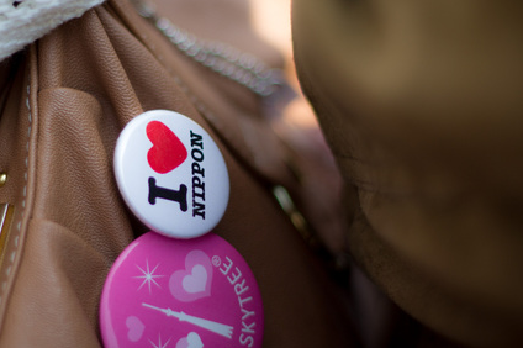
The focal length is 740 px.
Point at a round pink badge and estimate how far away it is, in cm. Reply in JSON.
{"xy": [181, 321], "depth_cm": 22.7}
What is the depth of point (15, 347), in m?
0.198
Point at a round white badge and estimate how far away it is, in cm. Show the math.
Pixel: (172, 174)
Edge pixels: (137, 116), (206, 232)
Size in the image = √((206 − 137)² + (232 − 116)²) = 135 px
True size ≈ 4.3 cm
Distance = focal length × true size ÷ size in the image = 740 × 4.3 ÷ 135 = 23.6 cm
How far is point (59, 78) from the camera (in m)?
0.226
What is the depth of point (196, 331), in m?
0.229
